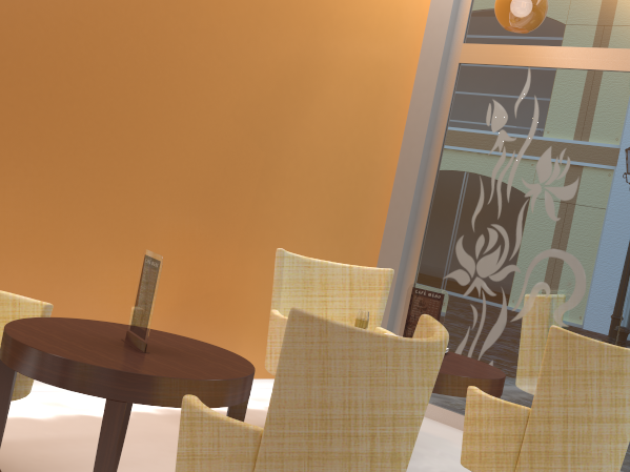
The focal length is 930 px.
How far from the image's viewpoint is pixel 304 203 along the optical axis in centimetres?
618

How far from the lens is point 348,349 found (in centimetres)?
242

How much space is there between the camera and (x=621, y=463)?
12.5ft

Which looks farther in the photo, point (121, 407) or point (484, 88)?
point (484, 88)

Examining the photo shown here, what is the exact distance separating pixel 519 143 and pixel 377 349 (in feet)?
13.6

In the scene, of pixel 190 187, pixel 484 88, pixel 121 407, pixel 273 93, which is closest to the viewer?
pixel 121 407

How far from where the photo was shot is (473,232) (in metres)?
6.45

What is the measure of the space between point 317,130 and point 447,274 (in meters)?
1.39

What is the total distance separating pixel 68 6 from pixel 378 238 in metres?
2.99

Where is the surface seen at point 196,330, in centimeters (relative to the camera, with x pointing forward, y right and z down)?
(567, -72, 57)

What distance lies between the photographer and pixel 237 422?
251cm

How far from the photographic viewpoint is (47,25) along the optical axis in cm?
460

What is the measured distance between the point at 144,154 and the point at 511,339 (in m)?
2.71

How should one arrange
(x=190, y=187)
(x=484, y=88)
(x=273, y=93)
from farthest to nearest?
(x=484, y=88)
(x=273, y=93)
(x=190, y=187)

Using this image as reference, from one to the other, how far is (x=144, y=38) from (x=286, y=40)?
3.58 ft

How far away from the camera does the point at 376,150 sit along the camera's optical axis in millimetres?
6634

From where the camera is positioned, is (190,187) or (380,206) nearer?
(190,187)

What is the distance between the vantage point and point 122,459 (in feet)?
13.7

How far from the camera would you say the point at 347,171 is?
645cm

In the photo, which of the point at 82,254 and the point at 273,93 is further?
the point at 273,93

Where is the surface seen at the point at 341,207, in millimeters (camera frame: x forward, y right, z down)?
(6463, 181, -197)

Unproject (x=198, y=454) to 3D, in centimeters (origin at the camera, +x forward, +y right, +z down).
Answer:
(258, -32, 60)

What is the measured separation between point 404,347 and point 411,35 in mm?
4584
